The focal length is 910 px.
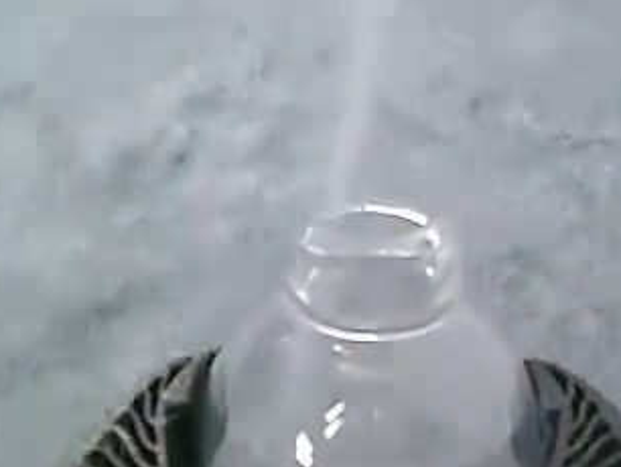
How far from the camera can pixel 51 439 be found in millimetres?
233

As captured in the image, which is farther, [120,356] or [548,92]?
[548,92]

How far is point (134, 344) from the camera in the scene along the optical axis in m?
0.25

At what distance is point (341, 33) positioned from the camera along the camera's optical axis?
331mm

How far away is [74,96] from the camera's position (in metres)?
0.30

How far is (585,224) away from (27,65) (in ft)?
0.62

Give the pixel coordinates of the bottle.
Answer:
(370, 283)

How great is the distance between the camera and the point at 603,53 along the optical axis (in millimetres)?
340

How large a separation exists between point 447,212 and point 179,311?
90mm

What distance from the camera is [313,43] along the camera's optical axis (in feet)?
1.07

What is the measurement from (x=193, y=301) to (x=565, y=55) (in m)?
0.17

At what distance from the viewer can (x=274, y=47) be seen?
0.32 metres

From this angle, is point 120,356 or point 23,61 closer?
point 120,356

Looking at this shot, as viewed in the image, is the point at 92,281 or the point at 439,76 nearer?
the point at 92,281

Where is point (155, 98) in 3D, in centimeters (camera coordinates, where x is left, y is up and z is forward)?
(5.0, 4.4, 30.4)

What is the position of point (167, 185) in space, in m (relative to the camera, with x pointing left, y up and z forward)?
(0.043, 0.015, 0.284)

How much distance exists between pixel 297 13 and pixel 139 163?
8.8cm

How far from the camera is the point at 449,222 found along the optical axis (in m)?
0.29
